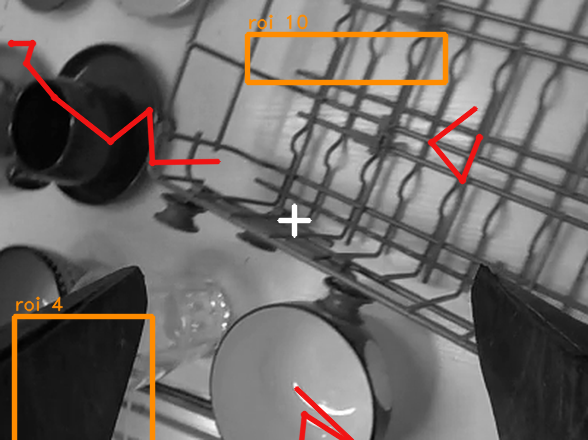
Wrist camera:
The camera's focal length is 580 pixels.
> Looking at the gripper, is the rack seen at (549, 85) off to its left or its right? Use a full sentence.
The rack seen at (549, 85) lies to the gripper's right.
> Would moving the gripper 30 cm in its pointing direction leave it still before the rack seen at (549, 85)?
no
